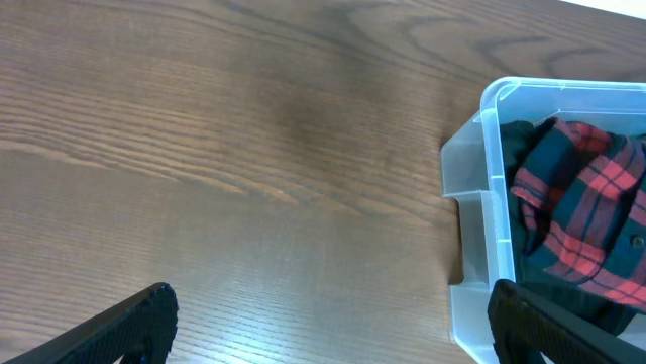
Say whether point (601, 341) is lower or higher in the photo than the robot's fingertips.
lower
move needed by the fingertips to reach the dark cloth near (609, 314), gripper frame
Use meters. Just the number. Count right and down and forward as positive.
0.290, 0.194, 0.168
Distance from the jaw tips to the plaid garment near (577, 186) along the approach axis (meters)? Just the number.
0.194
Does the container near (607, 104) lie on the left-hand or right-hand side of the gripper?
right
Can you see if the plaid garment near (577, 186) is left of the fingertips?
no
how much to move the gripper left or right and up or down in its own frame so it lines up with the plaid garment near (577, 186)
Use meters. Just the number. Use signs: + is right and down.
0.230, 0.061
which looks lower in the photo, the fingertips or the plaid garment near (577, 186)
the fingertips
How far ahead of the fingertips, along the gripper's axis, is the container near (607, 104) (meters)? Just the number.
0.235
